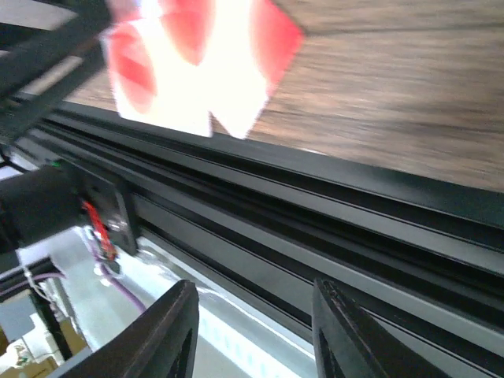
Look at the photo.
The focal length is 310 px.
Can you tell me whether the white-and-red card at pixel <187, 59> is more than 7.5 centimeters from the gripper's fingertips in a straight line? Yes
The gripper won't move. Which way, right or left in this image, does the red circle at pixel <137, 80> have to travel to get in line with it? right
